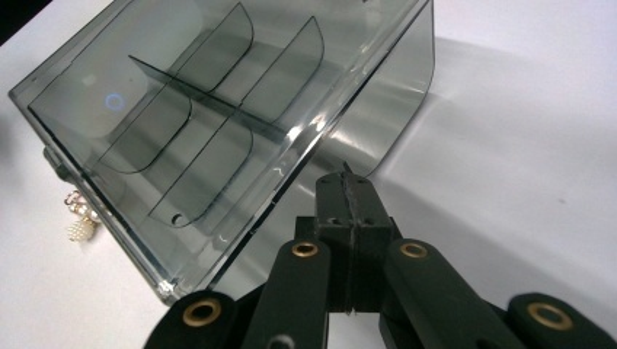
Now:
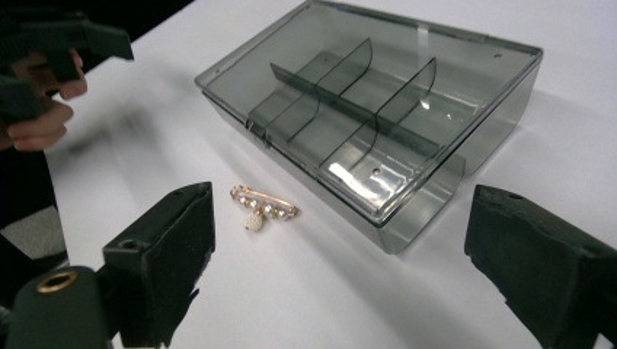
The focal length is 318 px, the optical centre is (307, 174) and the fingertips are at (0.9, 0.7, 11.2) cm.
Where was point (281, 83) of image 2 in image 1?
[150, 76]
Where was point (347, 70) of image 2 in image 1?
[227, 47]
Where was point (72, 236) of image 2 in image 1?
out of view
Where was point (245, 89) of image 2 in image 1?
[97, 98]
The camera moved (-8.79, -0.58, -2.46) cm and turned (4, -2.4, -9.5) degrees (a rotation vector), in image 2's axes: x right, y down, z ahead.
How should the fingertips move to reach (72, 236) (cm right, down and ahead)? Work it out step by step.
Same point in image 1: out of view, so can't triangulate
Estimated depth ≈ 26.7 cm
Right of the camera ≈ -20.1 cm
Down from the camera ≈ 5.3 cm
From the fingertips = (right, down, depth) − fingertips = (-20.1, 5.3, 26.7) − (0.9, 0.7, 11.2) = (-21.0, 4.6, 15.5) cm
Is that point where the fingertips would close? no
